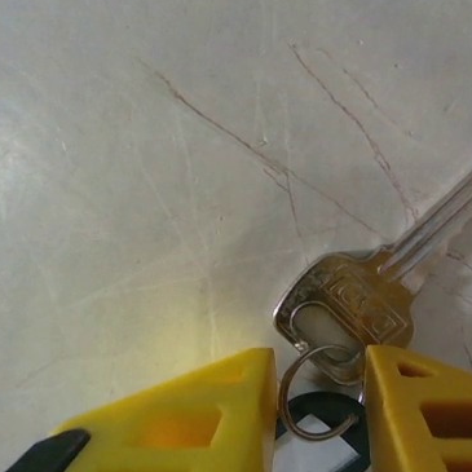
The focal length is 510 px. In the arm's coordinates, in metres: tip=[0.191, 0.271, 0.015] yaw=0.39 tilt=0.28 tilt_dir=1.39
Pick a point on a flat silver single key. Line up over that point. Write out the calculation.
Flat silver single key: pixel (402, 267)
Going straight down, the gripper lands at: (318, 369)
Error right in the image ≈ 0.016 m
Error up in the image ≈ 0.018 m
Image right, in the arm's axes = (cos(yaw), sin(yaw)) = (cos(0.39), sin(0.39)) = (0.925, 0.380)
Image up, in the arm's axes = (-sin(yaw), cos(yaw)) = (-0.380, 0.925)
Move = error right × image right + error up × image up = 0.016 × (0.925, 0.380) + 0.018 × (-0.380, 0.925) = (0.008, 0.023) m
Target = tip + move = (0.191, 0.271) + (0.008, 0.023) = (0.199, 0.294) m
Length of the move = √(0.008² + 0.023²) = 0.024 m
Lined up before moving (within 0.02 m)? 0.024 ≥ 0.02, so no
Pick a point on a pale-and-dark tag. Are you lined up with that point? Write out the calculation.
Pale-and-dark tag: pixel (321, 464)
Going straight down, the gripper lands at: (318, 369)
Error right in the image ≈ 0.001 m
Error up in the image ≈ -0.024 m
Image right, in the arm's axes = (cos(yaw), sin(yaw)) = (cos(0.39), sin(0.39)) = (0.925, 0.380)
Image up, in the arm's axes = (-sin(yaw), cos(yaw)) = (-0.380, 0.925)
Move = error right × image right + error up × image up = 0.001 × (0.925, 0.380) + (-0.024) × (-0.380, 0.925) = (0.010, -0.022) m
Target = tip + move = (0.191, 0.271) + (0.010, -0.022) = (0.201, 0.249) m
Length of the move = √(0.010² + (-0.022)²) = 0.024 m
Lined up (within 0.02 m)? 0.024 ≥ 0.02, so no
